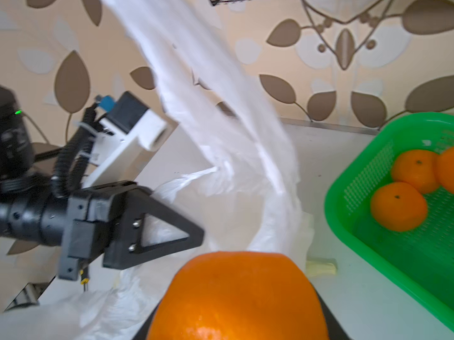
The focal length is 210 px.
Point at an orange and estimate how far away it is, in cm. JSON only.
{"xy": [240, 316], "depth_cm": 5.9}
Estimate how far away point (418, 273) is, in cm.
32.1
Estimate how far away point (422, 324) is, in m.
0.292
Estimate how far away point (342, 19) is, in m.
0.379
